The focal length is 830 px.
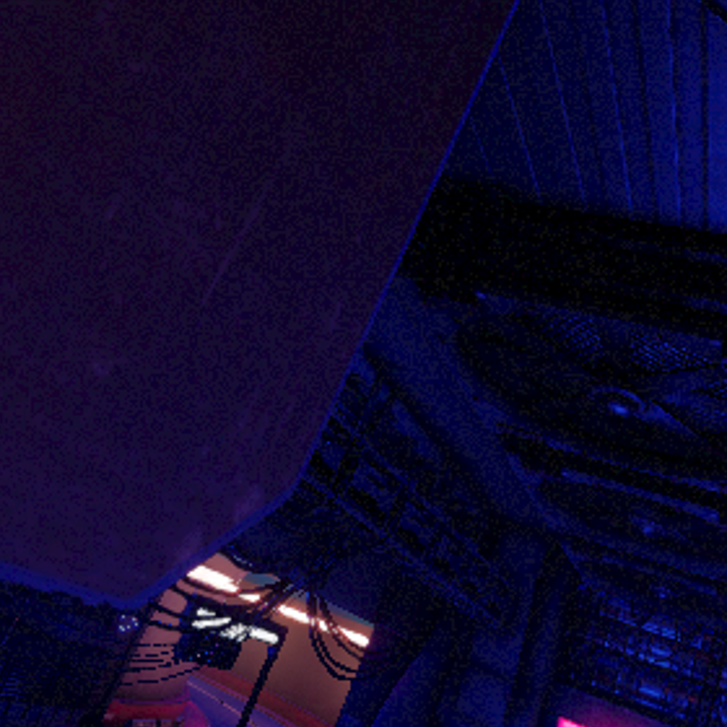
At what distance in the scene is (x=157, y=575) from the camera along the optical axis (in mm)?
3473

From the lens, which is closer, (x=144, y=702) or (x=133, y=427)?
(x=133, y=427)

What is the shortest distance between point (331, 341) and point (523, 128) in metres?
4.94

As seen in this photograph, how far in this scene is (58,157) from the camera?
8.78 ft

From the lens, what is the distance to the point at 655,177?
26.2 feet

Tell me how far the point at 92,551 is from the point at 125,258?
1.07m

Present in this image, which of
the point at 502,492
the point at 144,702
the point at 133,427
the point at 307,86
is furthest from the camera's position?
the point at 144,702

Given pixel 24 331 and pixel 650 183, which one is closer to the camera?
pixel 24 331

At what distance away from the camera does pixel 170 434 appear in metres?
3.36

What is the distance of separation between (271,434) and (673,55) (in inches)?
191

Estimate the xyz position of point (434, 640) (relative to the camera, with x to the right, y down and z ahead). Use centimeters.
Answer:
(273, 998, 2949)

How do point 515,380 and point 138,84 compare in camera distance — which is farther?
point 515,380

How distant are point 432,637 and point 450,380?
16.7 m

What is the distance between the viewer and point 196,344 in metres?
3.37

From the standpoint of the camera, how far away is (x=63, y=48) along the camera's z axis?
261 centimetres

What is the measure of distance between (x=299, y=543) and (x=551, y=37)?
1589 cm

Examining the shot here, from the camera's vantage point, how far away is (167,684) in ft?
150

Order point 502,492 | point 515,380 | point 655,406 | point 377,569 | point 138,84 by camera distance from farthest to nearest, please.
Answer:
point 377,569 > point 502,492 > point 515,380 > point 655,406 > point 138,84

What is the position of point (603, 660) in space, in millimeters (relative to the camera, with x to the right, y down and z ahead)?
(8346, 10226, 27371)

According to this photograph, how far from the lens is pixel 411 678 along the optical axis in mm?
28168

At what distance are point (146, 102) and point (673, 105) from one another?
18.2 ft

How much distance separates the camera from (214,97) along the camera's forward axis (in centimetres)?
317

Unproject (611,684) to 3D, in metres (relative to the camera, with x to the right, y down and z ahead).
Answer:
(8.53, 10.93, 27.07)
